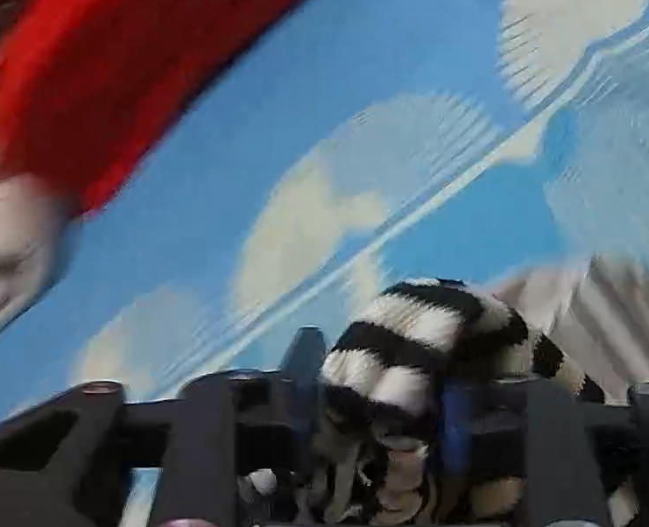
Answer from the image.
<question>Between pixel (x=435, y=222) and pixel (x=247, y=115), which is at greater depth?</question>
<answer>Pixel (x=247, y=115).</answer>
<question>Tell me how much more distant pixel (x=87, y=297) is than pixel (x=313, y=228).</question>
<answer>11.2 in.</answer>
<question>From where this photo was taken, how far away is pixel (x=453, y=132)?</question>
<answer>19.0 in.</answer>
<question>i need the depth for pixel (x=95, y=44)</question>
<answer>29.8 in.</answer>
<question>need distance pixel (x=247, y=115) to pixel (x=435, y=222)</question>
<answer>14.4 in.</answer>
